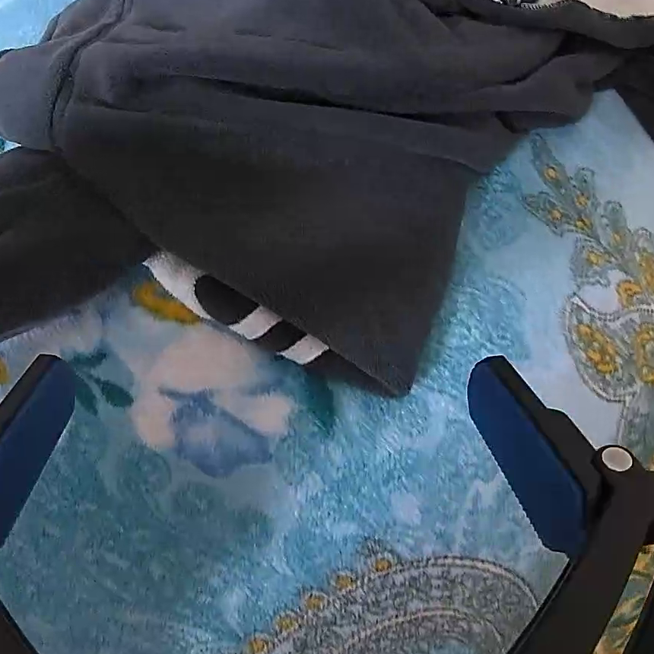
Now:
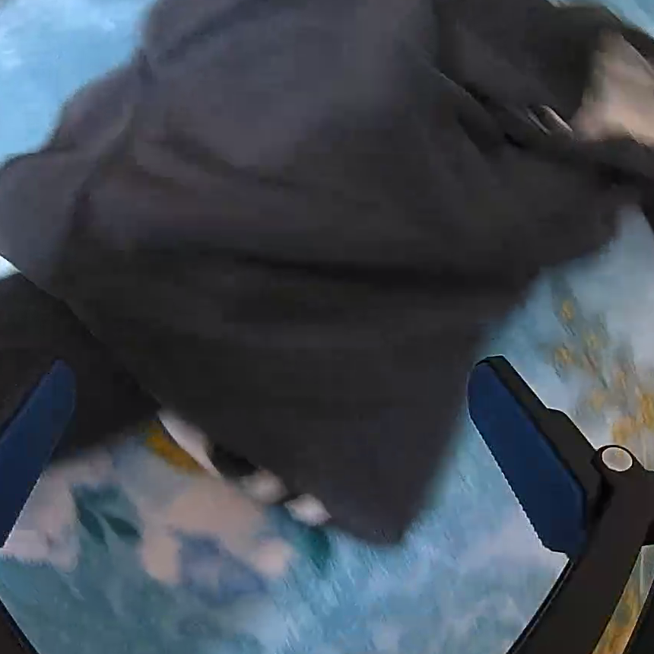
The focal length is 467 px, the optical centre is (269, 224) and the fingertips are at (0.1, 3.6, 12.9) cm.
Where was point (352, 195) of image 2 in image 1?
[323, 45]
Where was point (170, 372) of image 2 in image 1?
[162, 207]
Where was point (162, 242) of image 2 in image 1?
[148, 90]
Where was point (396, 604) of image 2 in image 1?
[412, 467]
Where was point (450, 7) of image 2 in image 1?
out of view
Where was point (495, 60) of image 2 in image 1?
out of view
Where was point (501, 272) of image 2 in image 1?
[478, 129]
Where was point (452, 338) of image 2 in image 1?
[439, 186]
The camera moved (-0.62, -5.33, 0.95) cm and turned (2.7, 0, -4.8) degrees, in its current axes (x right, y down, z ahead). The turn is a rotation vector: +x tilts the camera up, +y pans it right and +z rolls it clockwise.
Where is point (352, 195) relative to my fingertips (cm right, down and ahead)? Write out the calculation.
In image 1: (323, 45)
Lens distortion: too large to triangulate
Depth by eye ≈ 16.8 cm
Right of the camera = (x - centre x) · depth / focal length = (352 - 269) · 16.8 / 467 = 3.0 cm
Down from the camera = (y - centre y) · depth / focal length = (195 - 224) · 16.8 / 467 = -1.0 cm
From the fingertips = (right, down, depth) - fingertips = (3.0, -1.0, 16.8) - (0.1, 3.6, 12.9) = (2.9, -4.6, 3.9) cm
Between the fingers? no
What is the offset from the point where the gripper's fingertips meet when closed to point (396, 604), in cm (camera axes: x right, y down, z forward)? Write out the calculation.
In image 1: (412, 467)
Lens distortion: too large to triangulate
Depth by eye ≈ 14.0 cm
Right of the camera ≈ 5.3 cm
Down from the camera ≈ 15.8 cm
From the fingertips = (right, down, depth) - fingertips = (5.3, 15.8, 14.0) - (0.1, 3.6, 12.9) = (5.2, 12.2, 1.1) cm
Between the fingers? no
